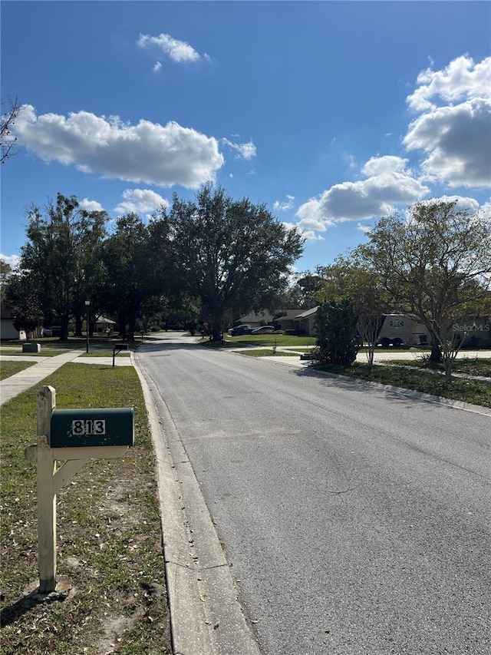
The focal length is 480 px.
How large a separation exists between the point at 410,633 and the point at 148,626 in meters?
1.53

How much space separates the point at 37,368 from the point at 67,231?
2979 cm

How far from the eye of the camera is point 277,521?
4.48 metres

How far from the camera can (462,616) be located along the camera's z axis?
297 cm

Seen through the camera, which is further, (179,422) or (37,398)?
(179,422)

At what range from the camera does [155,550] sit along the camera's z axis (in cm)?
371

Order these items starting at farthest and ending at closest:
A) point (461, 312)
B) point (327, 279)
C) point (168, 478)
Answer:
point (327, 279)
point (461, 312)
point (168, 478)

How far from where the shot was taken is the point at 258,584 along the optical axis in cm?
339

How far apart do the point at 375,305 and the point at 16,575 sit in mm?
18615

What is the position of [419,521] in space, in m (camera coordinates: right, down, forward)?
(1.61, 1.79, 4.42)

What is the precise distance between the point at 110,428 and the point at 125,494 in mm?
2204

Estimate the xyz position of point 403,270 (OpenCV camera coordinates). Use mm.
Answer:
(6435, -2317, 19453)

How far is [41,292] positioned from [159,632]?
1925 inches

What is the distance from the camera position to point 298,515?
4.58 meters

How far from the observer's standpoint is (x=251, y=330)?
70.9 meters

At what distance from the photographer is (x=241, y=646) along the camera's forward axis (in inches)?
107

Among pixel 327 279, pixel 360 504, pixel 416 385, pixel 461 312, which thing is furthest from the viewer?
pixel 327 279

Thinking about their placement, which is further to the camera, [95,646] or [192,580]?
[192,580]

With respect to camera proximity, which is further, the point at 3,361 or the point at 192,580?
the point at 3,361

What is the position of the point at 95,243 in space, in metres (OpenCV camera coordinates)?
(-15.09, -8.42, 47.97)

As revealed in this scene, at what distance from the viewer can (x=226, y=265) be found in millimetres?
46062

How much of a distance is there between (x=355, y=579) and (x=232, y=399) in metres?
8.45

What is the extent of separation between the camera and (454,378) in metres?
15.5
